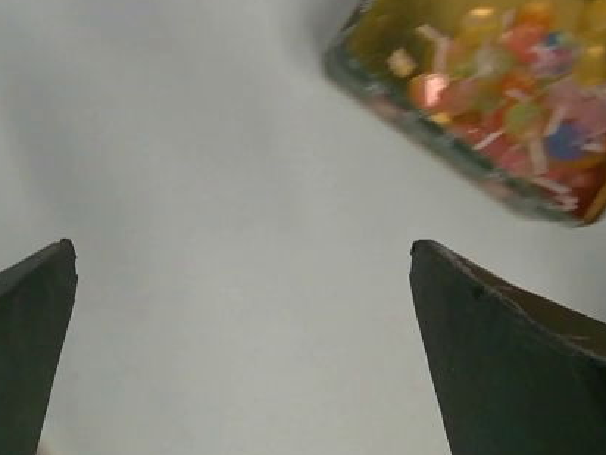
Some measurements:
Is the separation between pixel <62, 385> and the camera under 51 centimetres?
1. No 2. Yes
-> 2. Yes
